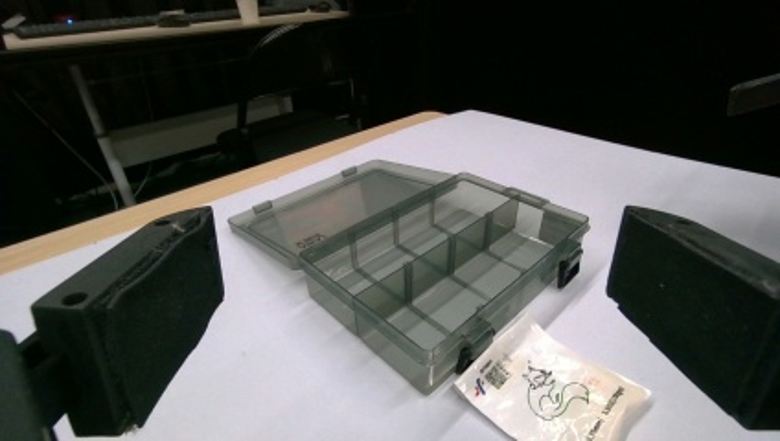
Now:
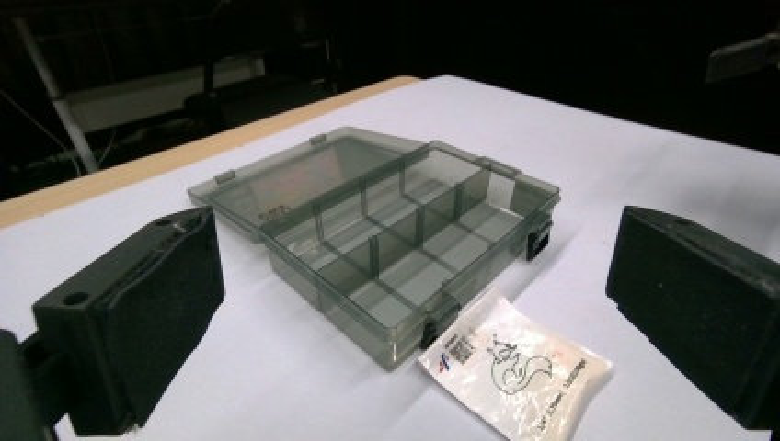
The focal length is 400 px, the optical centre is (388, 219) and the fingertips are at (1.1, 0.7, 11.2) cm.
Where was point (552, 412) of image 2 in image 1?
[592, 439]
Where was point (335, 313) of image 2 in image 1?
[372, 336]
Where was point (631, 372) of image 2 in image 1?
[671, 400]
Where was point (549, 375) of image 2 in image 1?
[586, 402]
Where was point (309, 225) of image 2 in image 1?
[344, 252]
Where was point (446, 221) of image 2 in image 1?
[476, 249]
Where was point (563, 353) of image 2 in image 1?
[600, 380]
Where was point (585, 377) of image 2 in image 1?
[624, 405]
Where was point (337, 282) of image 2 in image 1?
[375, 305]
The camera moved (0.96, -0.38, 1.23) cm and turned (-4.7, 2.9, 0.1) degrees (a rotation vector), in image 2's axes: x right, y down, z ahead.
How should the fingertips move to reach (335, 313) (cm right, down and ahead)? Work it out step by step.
Same point in image 1: (372, 336)
Lens distortion: small
Corrected for the turn = (372, 336) rotated by (4.7, -2.9, -0.1) degrees = (352, 301)
Parallax in x = 352 - 335 = 17 px
Pixels from centre = 352 - 388 = -36 px
Depth = (focal length * move right - pixels from centre * move ahead) / parallax = (400 * 0.96 - (-36) * 1.23) / 17 = (384 - (-44.28)) / 17 = 428.28 / 17 = 25.2 cm
Right of the camera = (x - centre x) * depth / focal length = (335 - 388) * 25.2 / 400 = -3.3 cm
Down from the camera = (y - centre y) * depth / focal length = (313 - 219) * 25.2 / 400 = 5.9 cm
Offset = (right, down, depth) - fingertips = (-3.3, 5.9, 25.2) - (1.1, 0.7, 11.2) = (-4.4, 5.2, 14.0) cm
Between the fingers? no
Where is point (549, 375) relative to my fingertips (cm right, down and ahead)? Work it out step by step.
Same point in image 1: (586, 402)
Lens distortion: small
Corrected for the turn = (586, 402) rotated by (4.7, -2.9, -0.1) degrees = (556, 360)
Parallax in y = 360 - 375 = -15 px
Pixels from centre = 360 - 219 = 141 px
Depth = (focal length * move down - pixels from centre * move ahead) / parallax = (400 * (-0.38) - 141 * 1.23) / (-15) = (-152 - 173.43) / (-15) = -325.43 / (-15) = 21.7 cm
Right of the camera: about 8.8 cm
Down from the camera: about 8.6 cm
Offset = (right, down, depth) - fingertips = (8.8, 8.6, 21.7) - (1.1, 0.7, 11.2) = (7.7, 7.9, 10.5) cm
Between the fingers? no
